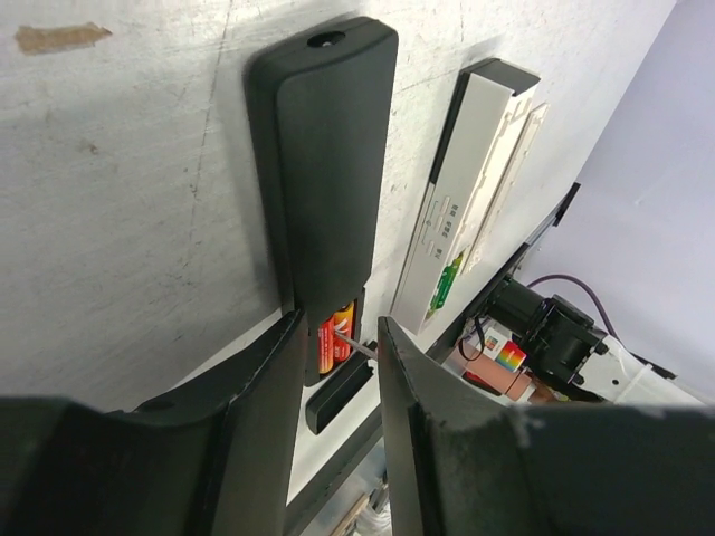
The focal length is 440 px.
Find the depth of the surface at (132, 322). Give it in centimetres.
10 centimetres or so.

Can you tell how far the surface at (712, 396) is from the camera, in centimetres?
Close to 80 centimetres.

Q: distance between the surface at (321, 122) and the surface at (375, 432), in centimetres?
Best guess: 42 centimetres.

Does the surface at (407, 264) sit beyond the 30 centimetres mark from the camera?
Nope

